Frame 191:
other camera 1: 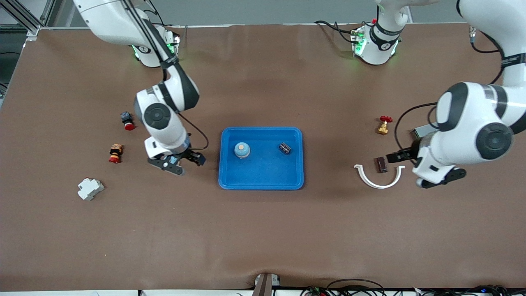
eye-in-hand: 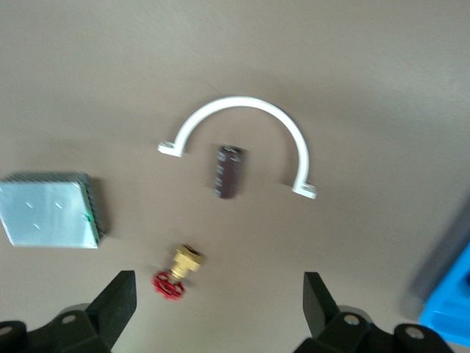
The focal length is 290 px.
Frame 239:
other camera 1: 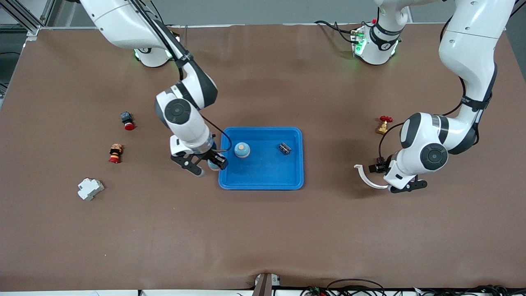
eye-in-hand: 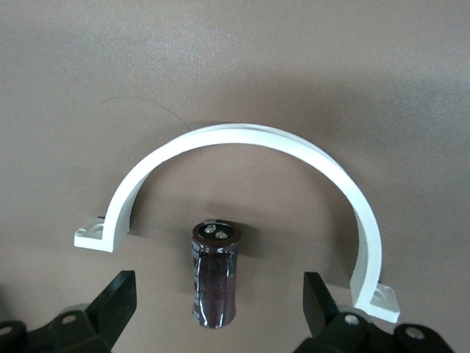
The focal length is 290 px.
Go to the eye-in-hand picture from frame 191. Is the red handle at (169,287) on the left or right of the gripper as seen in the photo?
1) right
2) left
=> 2
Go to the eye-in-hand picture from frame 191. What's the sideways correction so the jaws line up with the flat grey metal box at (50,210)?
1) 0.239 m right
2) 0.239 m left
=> 2
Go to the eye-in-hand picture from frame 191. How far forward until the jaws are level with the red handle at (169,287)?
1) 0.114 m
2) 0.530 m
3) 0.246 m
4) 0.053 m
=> 3
